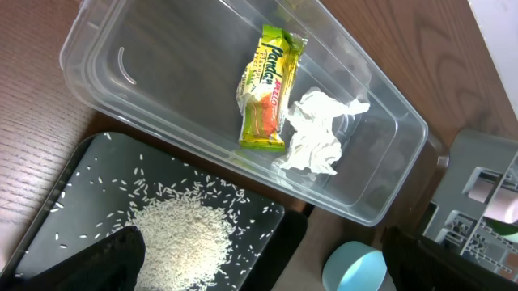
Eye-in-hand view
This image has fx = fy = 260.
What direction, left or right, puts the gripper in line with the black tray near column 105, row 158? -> left
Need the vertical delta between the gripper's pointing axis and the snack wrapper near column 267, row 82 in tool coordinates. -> up: 17 mm
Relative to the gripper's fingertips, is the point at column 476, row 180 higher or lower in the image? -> higher
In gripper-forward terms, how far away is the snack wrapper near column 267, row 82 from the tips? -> approx. 180 mm
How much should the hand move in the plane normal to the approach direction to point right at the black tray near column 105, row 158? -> left: 141 mm / down: 43 mm
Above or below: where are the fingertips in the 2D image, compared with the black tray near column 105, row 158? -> below
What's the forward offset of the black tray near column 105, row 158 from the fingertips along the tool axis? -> approx. 137 mm
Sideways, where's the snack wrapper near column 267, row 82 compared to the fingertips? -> right: 6 mm
